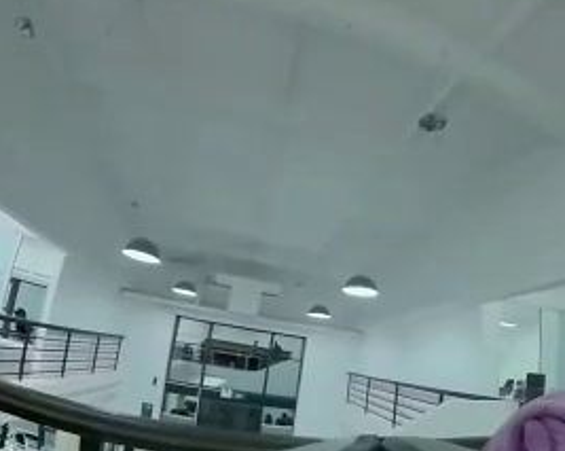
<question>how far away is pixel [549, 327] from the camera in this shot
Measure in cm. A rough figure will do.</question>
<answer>Approximately 356 centimeters.</answer>
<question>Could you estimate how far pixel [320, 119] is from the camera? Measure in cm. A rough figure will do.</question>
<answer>Approximately 339 centimeters.</answer>
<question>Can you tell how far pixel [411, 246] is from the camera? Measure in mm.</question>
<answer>Approximately 5267 millimeters.</answer>
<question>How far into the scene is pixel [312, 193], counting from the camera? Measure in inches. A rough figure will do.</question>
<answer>Approximately 184 inches.</answer>
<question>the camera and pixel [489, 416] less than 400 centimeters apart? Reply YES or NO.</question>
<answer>YES.</answer>
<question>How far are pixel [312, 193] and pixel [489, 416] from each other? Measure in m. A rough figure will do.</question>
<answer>Approximately 3.61 meters.</answer>
